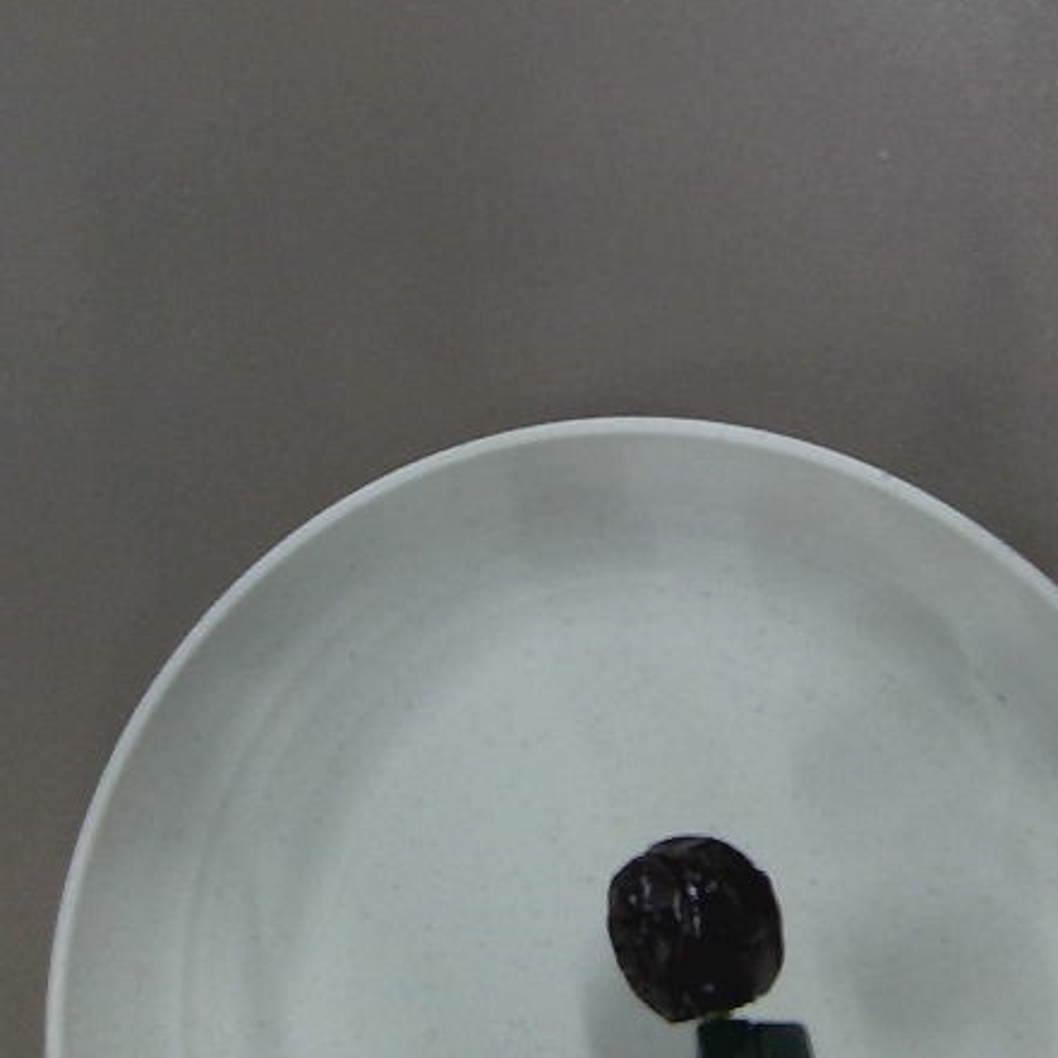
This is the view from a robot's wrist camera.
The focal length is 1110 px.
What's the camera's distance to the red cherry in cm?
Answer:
Close to 16.0 centimeters.
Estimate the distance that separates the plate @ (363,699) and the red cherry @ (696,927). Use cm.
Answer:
roughly 8.1 centimeters
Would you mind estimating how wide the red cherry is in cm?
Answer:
Maybe 2.5 centimeters.
